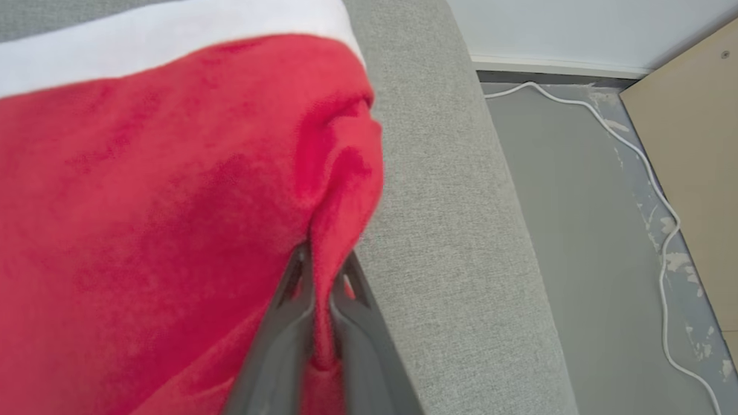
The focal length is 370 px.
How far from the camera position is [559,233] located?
2.158ft

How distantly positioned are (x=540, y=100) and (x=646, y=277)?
383 millimetres

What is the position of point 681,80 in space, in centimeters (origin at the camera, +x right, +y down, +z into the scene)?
(61.2, -24.9, 75.3)

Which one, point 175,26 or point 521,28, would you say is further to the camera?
point 521,28

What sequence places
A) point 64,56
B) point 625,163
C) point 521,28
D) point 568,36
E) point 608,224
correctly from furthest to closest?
point 625,163 → point 608,224 → point 568,36 → point 521,28 → point 64,56

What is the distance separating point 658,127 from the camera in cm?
78.4

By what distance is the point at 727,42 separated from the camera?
673mm

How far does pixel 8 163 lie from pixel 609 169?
2.906 ft

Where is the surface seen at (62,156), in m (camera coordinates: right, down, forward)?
(-0.134, -0.023, 0.146)

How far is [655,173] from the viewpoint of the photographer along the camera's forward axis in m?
0.79

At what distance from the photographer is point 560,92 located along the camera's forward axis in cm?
79.2

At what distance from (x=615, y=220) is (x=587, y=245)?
0.10 metres

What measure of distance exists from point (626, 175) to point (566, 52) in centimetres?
28.3

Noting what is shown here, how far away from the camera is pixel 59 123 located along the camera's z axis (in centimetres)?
15.1

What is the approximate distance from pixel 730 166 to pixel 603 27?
0.34 metres

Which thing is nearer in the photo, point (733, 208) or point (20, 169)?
point (20, 169)

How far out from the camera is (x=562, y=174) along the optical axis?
712 mm

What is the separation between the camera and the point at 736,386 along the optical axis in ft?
2.27

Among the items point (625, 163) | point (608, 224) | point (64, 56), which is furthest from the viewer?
point (625, 163)

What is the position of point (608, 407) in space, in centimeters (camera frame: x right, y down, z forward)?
(37.4, 31.2, 58.6)

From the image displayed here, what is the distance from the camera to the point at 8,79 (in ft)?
0.51

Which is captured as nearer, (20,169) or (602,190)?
(20,169)

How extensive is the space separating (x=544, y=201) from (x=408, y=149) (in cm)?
53.3
